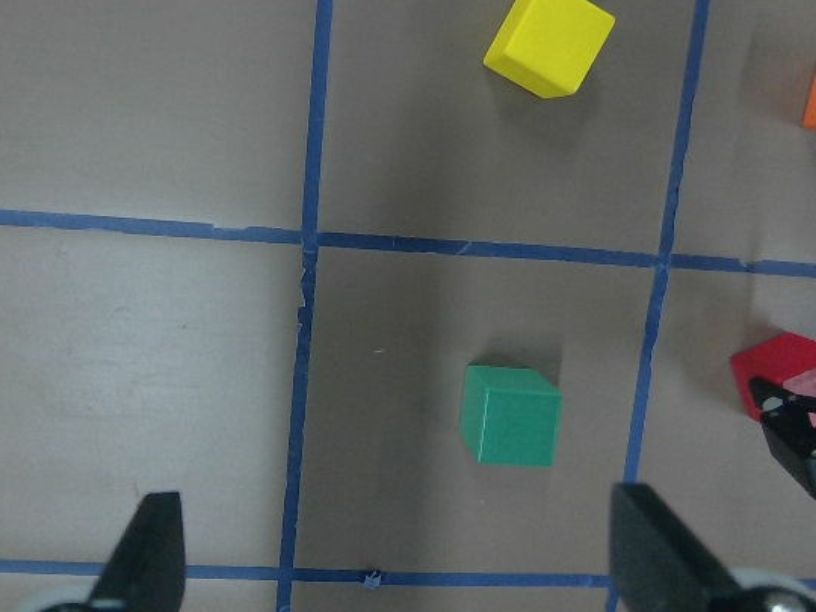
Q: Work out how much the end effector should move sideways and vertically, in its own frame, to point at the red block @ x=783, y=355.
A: 0.281 m right, then 0.045 m down
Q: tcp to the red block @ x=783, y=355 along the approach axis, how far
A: 0.302 m
